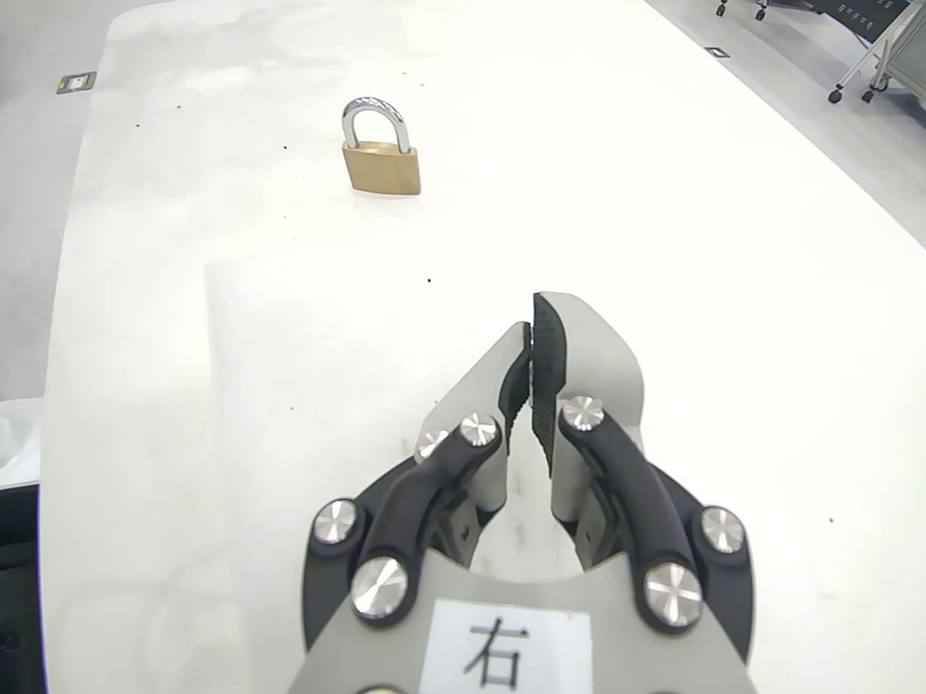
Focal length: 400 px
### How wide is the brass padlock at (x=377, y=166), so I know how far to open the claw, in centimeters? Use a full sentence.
The true width of the brass padlock at (x=377, y=166) is 4.2cm.

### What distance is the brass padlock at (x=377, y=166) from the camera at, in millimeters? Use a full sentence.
Looking through the camera, the brass padlock at (x=377, y=166) is about 254mm away.

